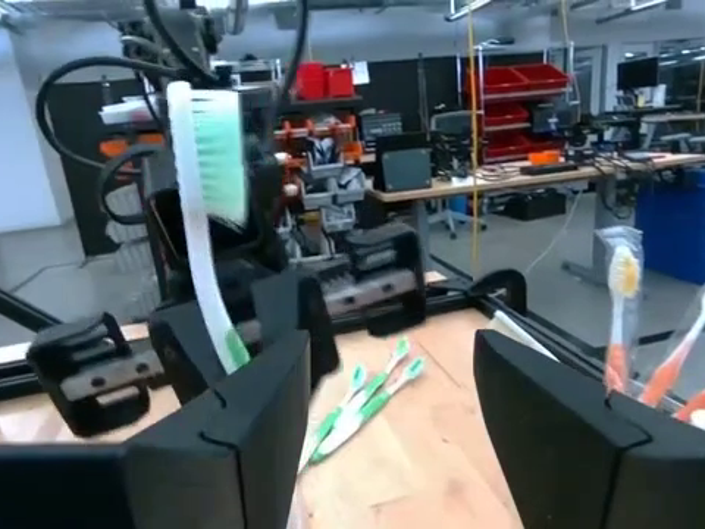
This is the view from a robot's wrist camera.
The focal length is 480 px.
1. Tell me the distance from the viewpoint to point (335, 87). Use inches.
Roughly 85.4 inches.
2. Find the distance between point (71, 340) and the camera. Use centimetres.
About 19.9 centimetres from the camera.
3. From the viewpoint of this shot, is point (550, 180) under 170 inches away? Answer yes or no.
Yes.
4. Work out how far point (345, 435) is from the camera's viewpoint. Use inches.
Maybe 17.6 inches.
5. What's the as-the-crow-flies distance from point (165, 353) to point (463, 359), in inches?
Roughly 16.8 inches in a straight line.
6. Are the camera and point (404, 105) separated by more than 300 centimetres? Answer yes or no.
Yes.
